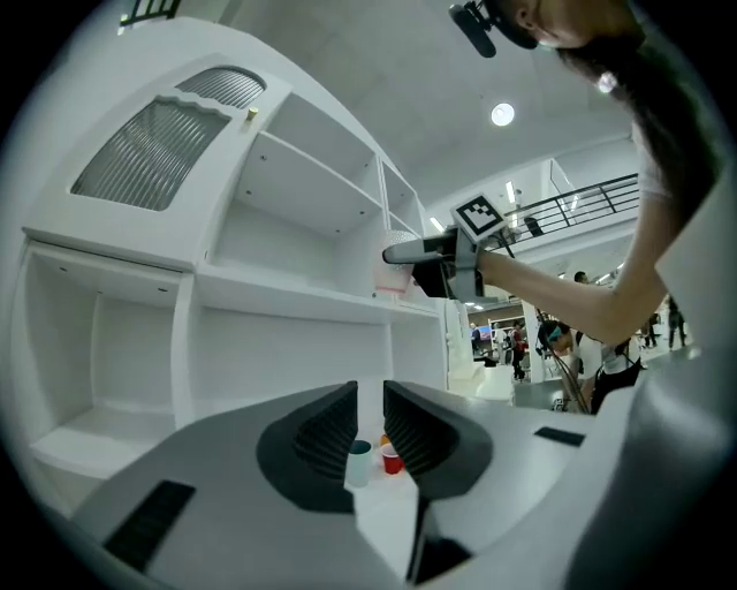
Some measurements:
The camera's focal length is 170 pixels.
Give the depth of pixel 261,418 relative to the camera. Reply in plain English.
From where the picture was taken, pixel 261,418 is about 5.8 cm away.
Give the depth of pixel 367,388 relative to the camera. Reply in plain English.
From where the picture was taken, pixel 367,388 is about 62.0 cm away.
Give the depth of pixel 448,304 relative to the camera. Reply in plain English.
From where the picture was taken, pixel 448,304 is about 141.0 cm away.
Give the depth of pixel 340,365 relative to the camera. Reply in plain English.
From where the picture was taken, pixel 340,365 is about 56.0 cm away.
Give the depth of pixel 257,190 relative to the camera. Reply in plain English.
From where the picture was taken, pixel 257,190 is about 38.3 cm away.
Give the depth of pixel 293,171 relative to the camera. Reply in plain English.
From where the picture was taken, pixel 293,171 is about 35.0 cm away.
